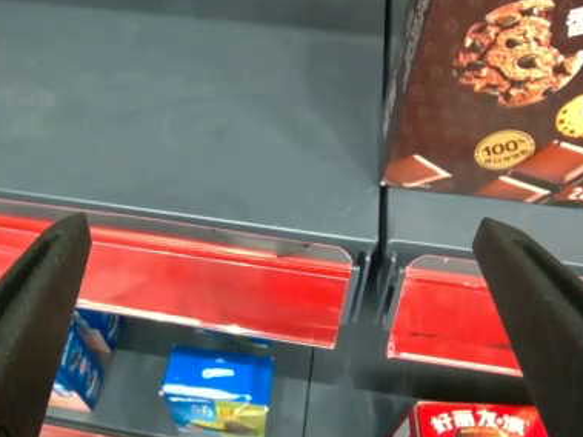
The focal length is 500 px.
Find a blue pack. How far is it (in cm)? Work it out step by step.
Location: (216, 388)
Opposite edges: (163, 385), (269, 400)
Apparent size = √((269 - 163)² + (400 - 385)²) = 107 px
True size ≈ 9.7 cm
Depth = focal length × true size / apparent size = 500 × 9.7 / 107 = 45.3 cm
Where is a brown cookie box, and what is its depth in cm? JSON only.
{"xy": [445, 110], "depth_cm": 17.3}
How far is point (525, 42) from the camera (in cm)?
15.0
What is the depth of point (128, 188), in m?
0.21
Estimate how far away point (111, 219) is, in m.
0.21
